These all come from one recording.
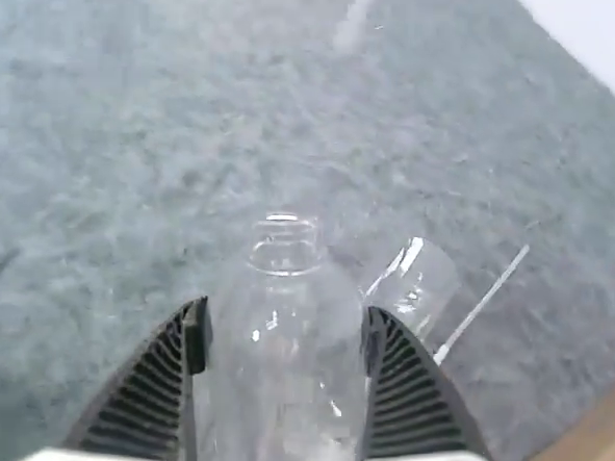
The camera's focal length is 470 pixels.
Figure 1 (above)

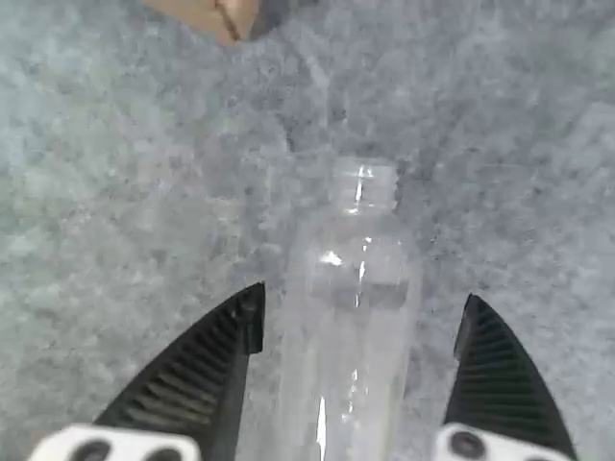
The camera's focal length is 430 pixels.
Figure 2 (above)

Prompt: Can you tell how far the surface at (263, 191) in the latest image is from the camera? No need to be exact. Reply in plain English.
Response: The distance from the camera to the surface at (263, 191) in the latest image comes out to 146 mm.

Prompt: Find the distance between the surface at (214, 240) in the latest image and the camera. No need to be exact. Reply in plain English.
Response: The camera is separated from the surface at (214, 240) in the latest image by 149 mm.

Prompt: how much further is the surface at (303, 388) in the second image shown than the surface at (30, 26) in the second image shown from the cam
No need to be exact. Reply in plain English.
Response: Along the optical axis, the surface at (303, 388) in the second image shown is offset behind the surface at (30, 26) in the second image shown by 42 mm.

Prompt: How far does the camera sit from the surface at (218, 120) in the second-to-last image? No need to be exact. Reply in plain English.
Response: Relative to the camera, the surface at (218, 120) in the second-to-last image sits at a depth of 289 mm.

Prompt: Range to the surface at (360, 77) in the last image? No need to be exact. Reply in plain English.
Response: The surface at (360, 77) in the last image lies at roughly 138 mm from the camera.

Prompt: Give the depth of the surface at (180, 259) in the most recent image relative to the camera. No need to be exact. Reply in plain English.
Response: The estimated depth of the surface at (180, 259) in the most recent image from the camera is 150 mm.

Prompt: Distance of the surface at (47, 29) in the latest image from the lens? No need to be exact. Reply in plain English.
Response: From where the picture was taken, the surface at (47, 29) in the latest image is about 125 mm away.

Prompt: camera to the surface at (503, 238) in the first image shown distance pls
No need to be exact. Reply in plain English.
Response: Seen from the camera, the surface at (503, 238) in the first image shown lies at a depth of 291 mm.

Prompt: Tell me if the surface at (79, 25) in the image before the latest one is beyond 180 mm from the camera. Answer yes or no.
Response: Yes

